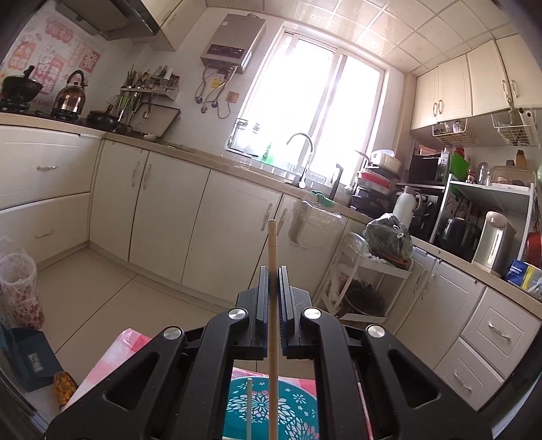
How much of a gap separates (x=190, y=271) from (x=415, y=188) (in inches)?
60.37

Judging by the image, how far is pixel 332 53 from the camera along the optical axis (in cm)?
141.7

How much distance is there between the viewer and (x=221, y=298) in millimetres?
1101

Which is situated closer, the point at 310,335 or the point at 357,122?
the point at 310,335

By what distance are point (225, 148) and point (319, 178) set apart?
74.7 cm

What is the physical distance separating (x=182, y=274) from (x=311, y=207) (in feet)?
2.540

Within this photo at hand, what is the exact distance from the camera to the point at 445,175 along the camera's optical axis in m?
0.963

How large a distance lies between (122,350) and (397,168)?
5.512ft

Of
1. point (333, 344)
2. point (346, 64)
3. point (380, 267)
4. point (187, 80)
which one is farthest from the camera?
point (346, 64)

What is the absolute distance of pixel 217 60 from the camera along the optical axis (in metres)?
1.158

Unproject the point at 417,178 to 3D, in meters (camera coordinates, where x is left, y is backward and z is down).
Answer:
(-1.091, -1.235, -0.306)

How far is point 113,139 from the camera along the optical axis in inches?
34.73

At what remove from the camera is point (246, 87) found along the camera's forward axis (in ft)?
4.488

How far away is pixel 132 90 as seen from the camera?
1134 millimetres

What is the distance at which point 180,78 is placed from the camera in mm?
1288

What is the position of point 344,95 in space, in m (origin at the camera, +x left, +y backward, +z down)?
(-0.642, -1.487, -1.070)

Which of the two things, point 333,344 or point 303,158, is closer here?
point 333,344
